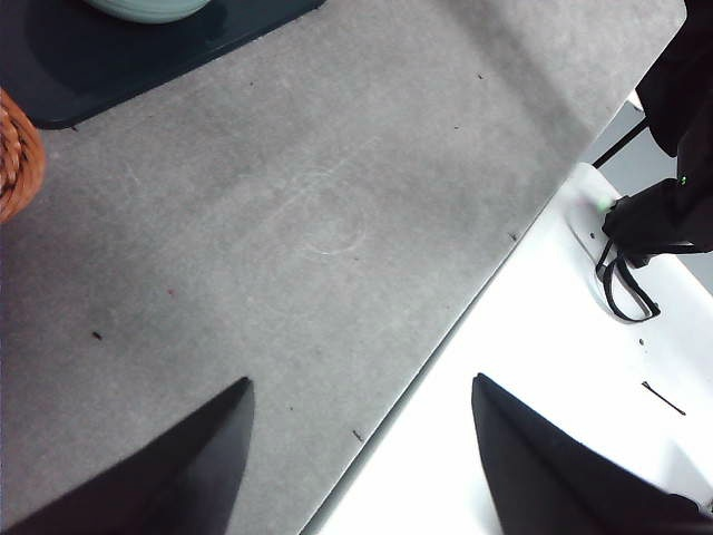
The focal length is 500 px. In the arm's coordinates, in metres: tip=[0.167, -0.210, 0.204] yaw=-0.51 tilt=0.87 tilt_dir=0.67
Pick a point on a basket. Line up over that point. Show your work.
Basket: pixel (13, 156)
Where the gripper would land: (228, 452)
Error right in the picture ≈ -0.115 m
Error up in the picture ≈ 0.110 m
Picture right, in the arm's axes = (cos(yaw), sin(yaw)) = (cos(-0.51), sin(-0.51)) = (0.873, -0.488)
Picture up, in the arm's axes = (-sin(yaw), cos(yaw)) = (0.488, 0.873)
Move = error right × picture right + error up × picture up = -0.115 × (0.873, -0.488) + 0.110 × (0.488, 0.873) = (-0.047, 0.152) m
New position = tip + move = (0.167, -0.210) + (-0.047, 0.152) = (0.120, -0.058) m
Distance to move = √((-0.047)² + 0.152²) = 0.159 m
Already lined up (within 0.02 m)? 0.159 ≥ 0.02, so no
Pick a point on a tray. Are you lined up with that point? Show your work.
Tray: pixel (67, 57)
Where the gripper would land: (228, 452)
Error right in the picture ≈ -0.121 m
Error up in the picture ≈ 0.215 m
Picture right, in the arm's axes = (cos(yaw), sin(yaw)) = (cos(-0.51), sin(-0.51)) = (0.873, -0.488)
Picture up, in the arm's axes = (-sin(yaw), cos(yaw)) = (0.488, 0.873)
Move = error right × picture right + error up × picture up = -0.121 × (0.873, -0.488) + 0.215 × (0.488, 0.873) = (-0.001, 0.247) m
New position = tip + move = (0.167, -0.210) + (-0.001, 0.247) = (0.166, 0.037) m
Distance to move = √((-0.001)² + 0.247²) = 0.247 m
Lined up (within 0.02 m)? 0.247 ≥ 0.02, so no
